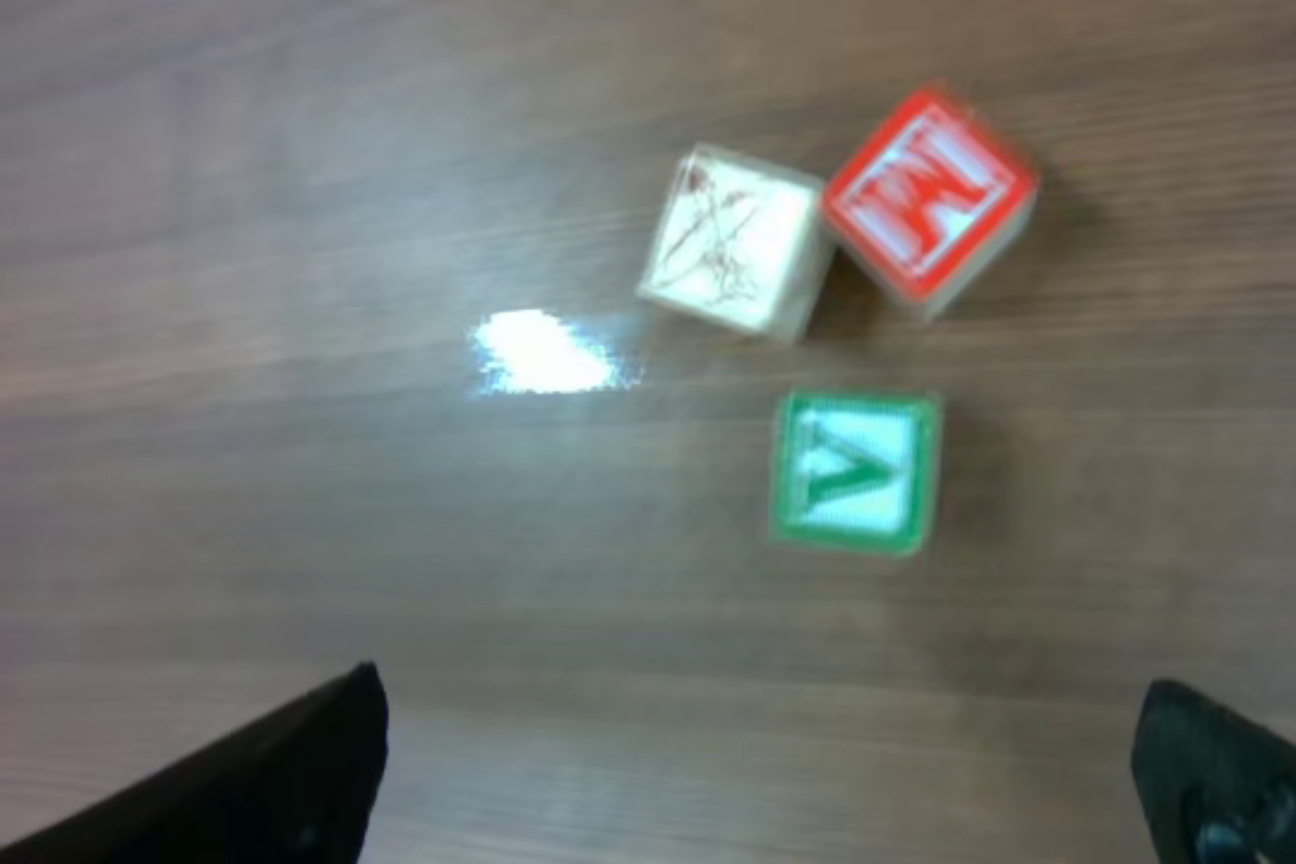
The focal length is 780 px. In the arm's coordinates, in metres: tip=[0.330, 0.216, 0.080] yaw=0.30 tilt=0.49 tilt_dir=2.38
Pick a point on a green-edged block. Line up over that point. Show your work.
Green-edged block: pixel (855, 459)
Going straight down, the gripper lands at: (860, 578)
Gap right in the picture ~ 0.003 m
Gap up in the picture ~ 0.029 m
Picture right, in the arm's axes = (cos(yaw), sin(yaw)) = (cos(0.30), sin(0.30)) = (0.955, 0.296)
Picture up, in the arm's axes = (-sin(yaw), cos(yaw)) = (-0.296, 0.955)
Move = gap right * picture right + gap up * picture up = 0.003 * (0.955, 0.296) + 0.029 * (-0.296, 0.955) = (-0.006, 0.029) m
New position = tip + move = (0.330, 0.216) + (-0.006, 0.029) = (0.324, 0.245) m
Distance to move = sqrt((-0.006)**2 + 0.029**2) = 0.030 m
Lined up to begin with (within 0.02 m)? 0.030 >= 0.02, so no
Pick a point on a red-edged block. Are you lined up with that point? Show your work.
Red-edged block: pixel (930, 195)
Going straight down, the gripper lands at: (860, 578)
Gap right in the picture ~ 0.016 m
Gap up in the picture ~ 0.079 m
Picture right, in the arm's axes = (cos(yaw), sin(yaw)) = (cos(0.30), sin(0.30)) = (0.955, 0.296)
Picture up, in the arm's axes = (-sin(yaw), cos(yaw)) = (-0.296, 0.955)
Move = gap right * picture right + gap up * picture up = 0.016 * (0.955, 0.296) + 0.079 * (-0.296, 0.955) = (-0.008, 0.080) m
New position = tip + move = (0.330, 0.216) + (-0.008, 0.080) = (0.322, 0.296) m
Distance to move = sqrt((-0.008)**2 + 0.080**2) = 0.080 m
Lined up (within 0.02 m)? 0.080 >= 0.02, so no
